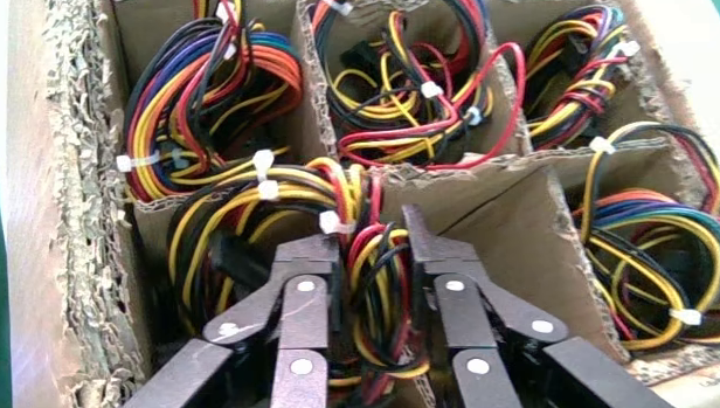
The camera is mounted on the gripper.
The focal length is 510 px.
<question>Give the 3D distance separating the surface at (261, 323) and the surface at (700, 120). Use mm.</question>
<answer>About 228 mm apart.</answer>
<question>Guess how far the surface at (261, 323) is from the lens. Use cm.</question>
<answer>9.9 cm, roughly.</answer>
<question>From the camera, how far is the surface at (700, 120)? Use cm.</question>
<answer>I'd say 23.6 cm.</answer>
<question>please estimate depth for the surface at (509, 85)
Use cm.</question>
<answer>Around 21.7 cm.</answer>
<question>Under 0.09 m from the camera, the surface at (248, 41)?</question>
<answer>No</answer>
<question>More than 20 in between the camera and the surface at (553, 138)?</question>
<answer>No</answer>
